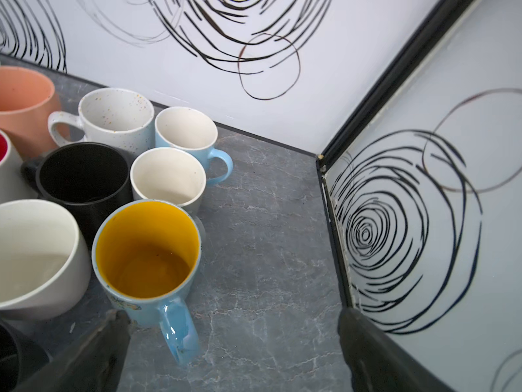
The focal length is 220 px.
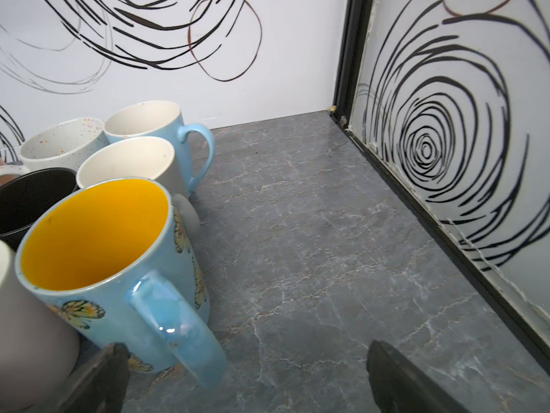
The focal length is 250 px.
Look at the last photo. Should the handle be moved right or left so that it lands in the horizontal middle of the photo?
right
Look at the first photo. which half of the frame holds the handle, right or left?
left
